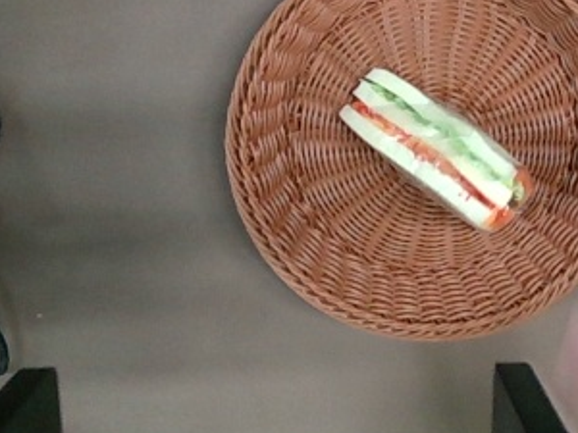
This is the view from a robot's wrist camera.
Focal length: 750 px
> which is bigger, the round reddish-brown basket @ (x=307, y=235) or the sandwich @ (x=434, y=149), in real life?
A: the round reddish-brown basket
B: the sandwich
A
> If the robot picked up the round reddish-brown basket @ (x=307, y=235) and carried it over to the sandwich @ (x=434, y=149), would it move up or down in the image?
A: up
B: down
A
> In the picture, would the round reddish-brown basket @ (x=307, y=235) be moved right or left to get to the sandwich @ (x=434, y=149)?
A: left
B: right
B
